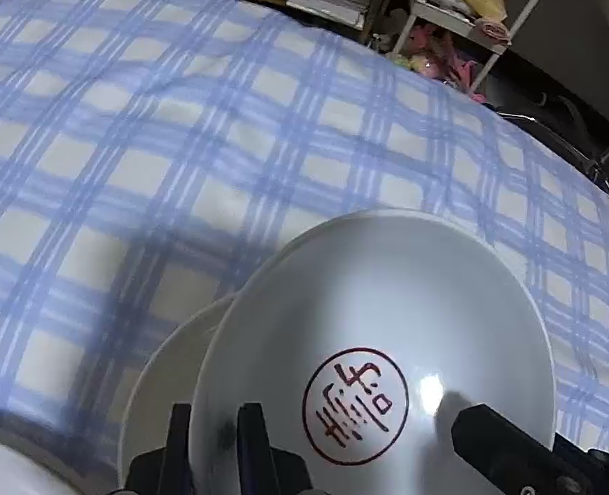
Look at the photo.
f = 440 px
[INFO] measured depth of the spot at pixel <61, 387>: 17.4 cm
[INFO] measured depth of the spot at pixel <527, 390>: 12.9 cm
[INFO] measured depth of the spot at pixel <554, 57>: 109.1 cm
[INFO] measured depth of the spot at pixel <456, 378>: 14.8 cm
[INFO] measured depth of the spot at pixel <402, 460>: 14.5 cm
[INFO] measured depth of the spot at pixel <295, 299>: 13.4 cm
